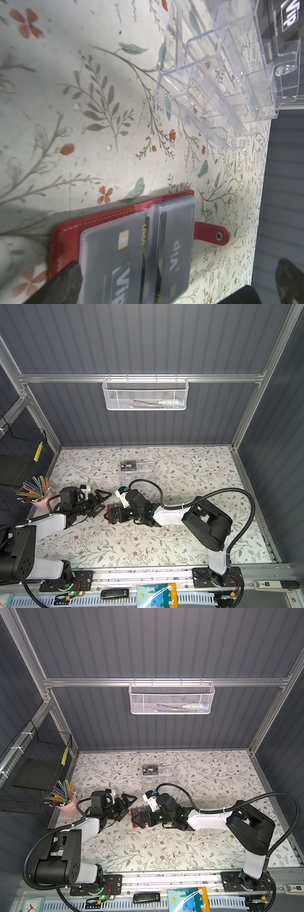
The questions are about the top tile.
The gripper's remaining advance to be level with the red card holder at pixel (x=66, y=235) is 14 mm.
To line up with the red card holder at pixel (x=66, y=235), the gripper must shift left.
